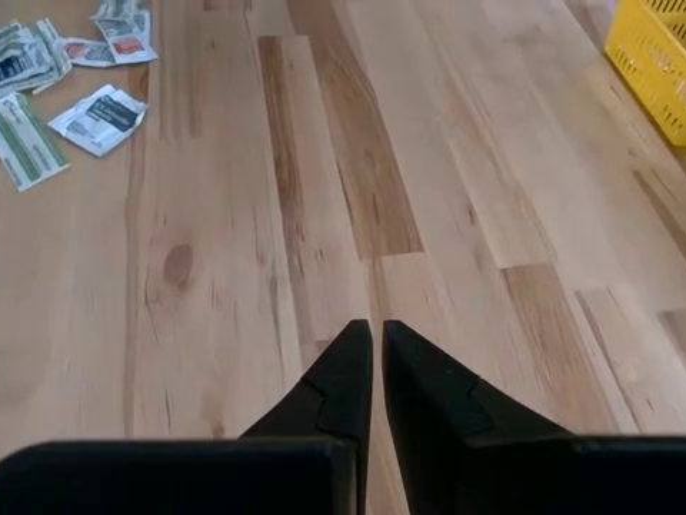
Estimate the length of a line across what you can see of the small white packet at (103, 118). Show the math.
True size ~ 5.4 cm
Opposite edges: (73, 141), (132, 97)
Apparent size = sqrt((132 - 73)**2 + (141 - 97)**2) = 74 px
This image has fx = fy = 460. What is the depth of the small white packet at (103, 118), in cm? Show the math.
Depth = focal length * true size / apparent size = 460 * 5.4 / 74 = 33.6 cm
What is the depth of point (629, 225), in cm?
32.0
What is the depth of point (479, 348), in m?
0.27
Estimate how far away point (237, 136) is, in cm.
33.5
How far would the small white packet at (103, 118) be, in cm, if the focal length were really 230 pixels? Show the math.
Depth = focal length * true size / apparent size = 230 * 5.4 / 74 = 16.8 cm
